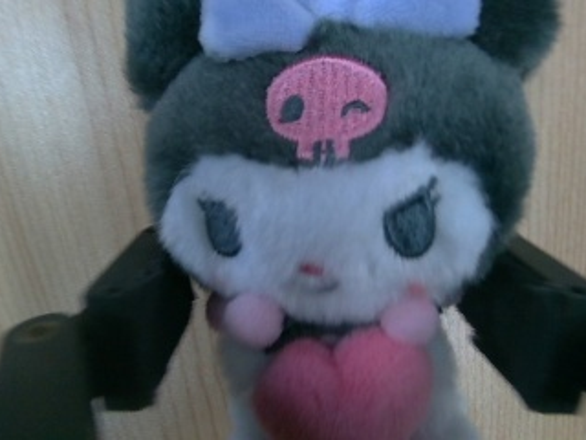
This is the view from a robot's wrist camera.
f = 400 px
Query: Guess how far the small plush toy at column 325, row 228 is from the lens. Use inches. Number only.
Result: 2.5
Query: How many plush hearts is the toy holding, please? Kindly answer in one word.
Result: One
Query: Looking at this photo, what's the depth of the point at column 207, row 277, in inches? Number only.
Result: 2.7
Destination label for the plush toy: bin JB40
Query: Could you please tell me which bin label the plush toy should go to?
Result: The plush toy should go to bin JB40.
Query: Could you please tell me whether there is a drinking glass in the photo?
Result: No, there isn't.
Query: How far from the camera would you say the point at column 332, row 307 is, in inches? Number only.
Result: 2.6
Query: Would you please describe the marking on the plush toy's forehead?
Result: It is a pink embroidered skull with one eye winking.
